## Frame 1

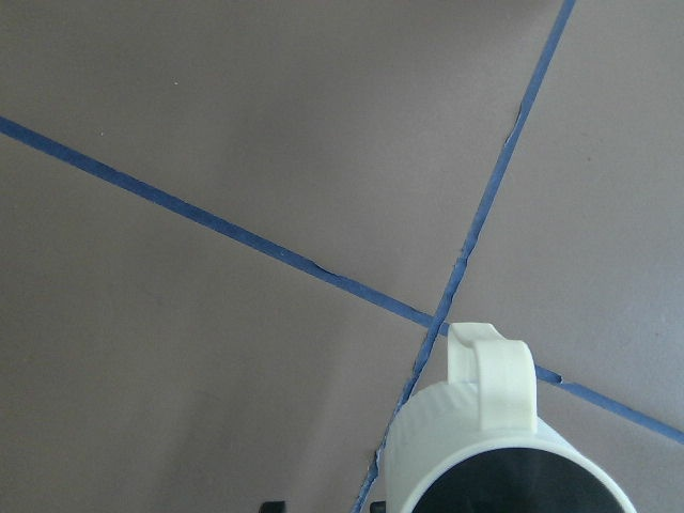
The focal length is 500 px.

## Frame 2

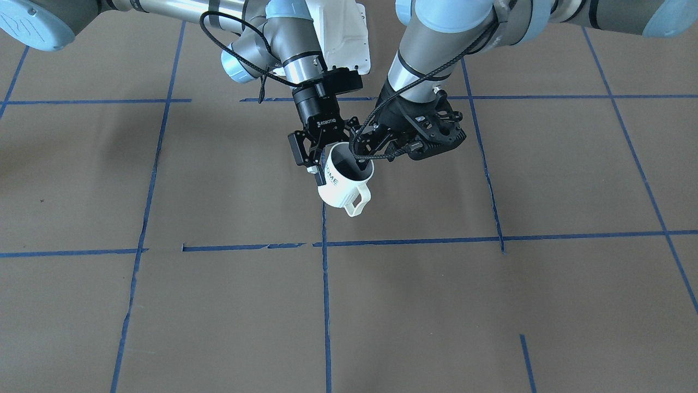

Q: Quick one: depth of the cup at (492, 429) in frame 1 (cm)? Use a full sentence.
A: The cup at (492, 429) in frame 1 sits 18 cm from the camera.
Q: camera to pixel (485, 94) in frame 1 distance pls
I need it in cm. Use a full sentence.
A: The camera's distance to pixel (485, 94) in frame 1 comes out to 41 cm.
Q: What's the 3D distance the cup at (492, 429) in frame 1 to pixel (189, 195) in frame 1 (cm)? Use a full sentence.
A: The distance from the cup at (492, 429) in frame 1 to pixel (189, 195) in frame 1 is 26 cm.
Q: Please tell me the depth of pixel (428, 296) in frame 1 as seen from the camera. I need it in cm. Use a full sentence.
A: The distance between the lens and pixel (428, 296) in frame 1 is 40 cm.
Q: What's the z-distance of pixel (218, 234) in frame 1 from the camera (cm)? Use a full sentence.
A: Along the camera's viewing axis, pixel (218, 234) in frame 1 is 36 cm out.
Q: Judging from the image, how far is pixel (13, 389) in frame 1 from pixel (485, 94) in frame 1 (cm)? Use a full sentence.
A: Pixel (13, 389) in frame 1 and pixel (485, 94) in frame 1 sit about 41 cm from each other.
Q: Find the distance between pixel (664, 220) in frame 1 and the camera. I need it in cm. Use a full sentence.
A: Pixel (664, 220) in frame 1 has a depth from the camera of 45 cm.
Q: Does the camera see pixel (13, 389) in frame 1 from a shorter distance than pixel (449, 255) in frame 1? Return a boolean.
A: True
